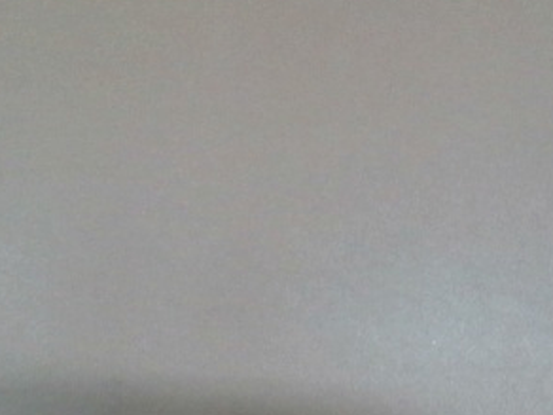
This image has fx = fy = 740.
The actual distance between point [254, 27] and point [351, 171] is close to 87 mm.
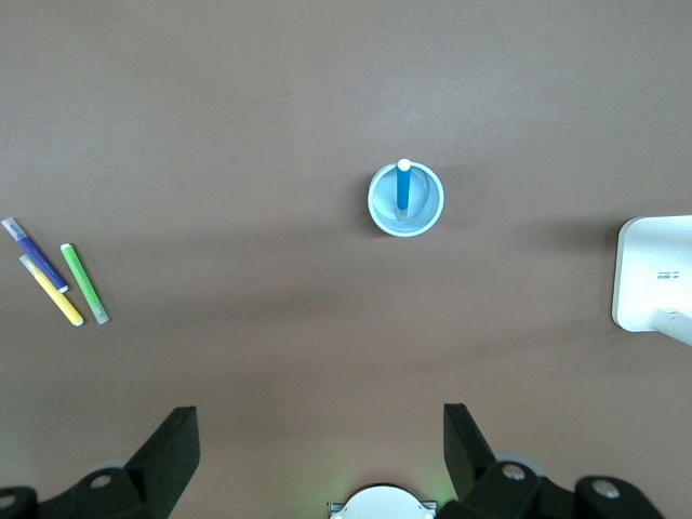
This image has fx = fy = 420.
The actual distance between point [28, 154] and point [83, 399] is close to 399 mm.
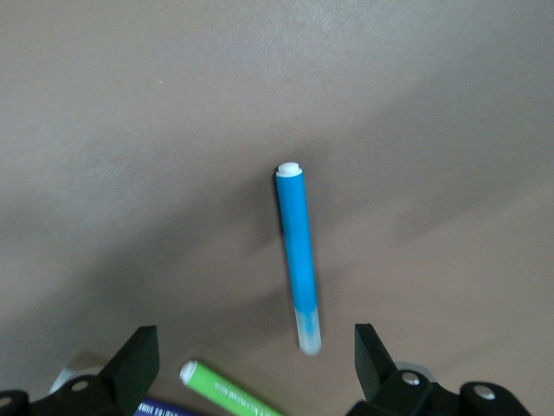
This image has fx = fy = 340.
The actual distance between point [125, 212] and point [515, 311] is close to 280 mm.
